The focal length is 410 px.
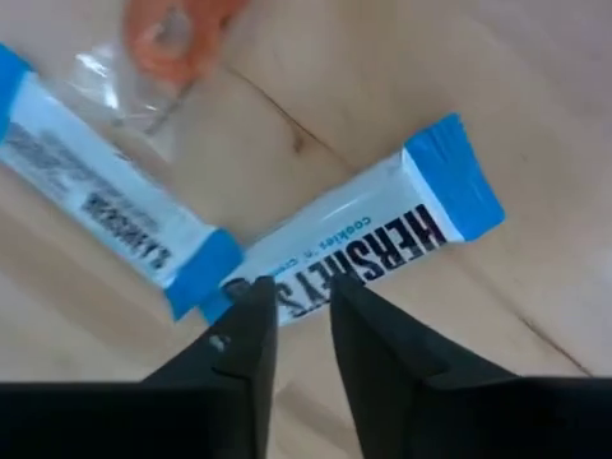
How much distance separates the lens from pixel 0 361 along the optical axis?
0.564ft

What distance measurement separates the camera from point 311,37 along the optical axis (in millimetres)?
105

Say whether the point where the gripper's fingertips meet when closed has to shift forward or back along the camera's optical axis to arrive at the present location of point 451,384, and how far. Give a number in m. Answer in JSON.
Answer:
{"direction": "back", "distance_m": 0.051}

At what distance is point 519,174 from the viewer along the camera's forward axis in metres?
0.11

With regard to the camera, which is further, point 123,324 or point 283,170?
point 123,324

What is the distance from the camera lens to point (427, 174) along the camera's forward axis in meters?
0.11

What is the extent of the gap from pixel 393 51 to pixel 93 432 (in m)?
0.10

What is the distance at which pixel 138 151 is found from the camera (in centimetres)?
12.3

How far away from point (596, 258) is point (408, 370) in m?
0.08

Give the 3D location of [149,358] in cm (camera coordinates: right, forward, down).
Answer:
(-6.1, 15.8, 5.1)

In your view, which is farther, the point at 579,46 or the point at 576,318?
the point at 576,318

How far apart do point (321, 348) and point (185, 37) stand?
10.6cm

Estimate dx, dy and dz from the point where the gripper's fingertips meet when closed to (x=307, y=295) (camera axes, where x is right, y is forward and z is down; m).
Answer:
(-0.001, 0.016, 0.002)

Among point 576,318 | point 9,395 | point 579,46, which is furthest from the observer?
point 576,318

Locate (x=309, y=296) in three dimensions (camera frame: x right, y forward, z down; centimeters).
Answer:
(0.1, 12.6, 2.0)

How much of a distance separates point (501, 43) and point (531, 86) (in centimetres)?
1.3

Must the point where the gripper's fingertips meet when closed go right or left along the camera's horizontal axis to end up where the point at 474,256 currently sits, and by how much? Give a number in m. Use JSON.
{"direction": "right", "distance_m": 0.047}

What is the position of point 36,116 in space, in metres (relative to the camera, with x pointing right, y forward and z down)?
(-0.079, 0.115, -0.033)

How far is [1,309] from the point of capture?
0.523ft

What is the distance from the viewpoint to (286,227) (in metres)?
0.12

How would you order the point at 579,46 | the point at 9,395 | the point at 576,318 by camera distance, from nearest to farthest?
1. the point at 9,395
2. the point at 579,46
3. the point at 576,318

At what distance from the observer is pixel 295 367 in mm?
150

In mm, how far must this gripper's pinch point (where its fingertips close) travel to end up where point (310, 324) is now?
34

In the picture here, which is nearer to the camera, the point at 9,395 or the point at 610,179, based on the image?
the point at 9,395

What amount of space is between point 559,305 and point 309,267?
0.241 feet

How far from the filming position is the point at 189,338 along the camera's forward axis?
15.2 centimetres

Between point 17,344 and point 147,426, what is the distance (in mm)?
175
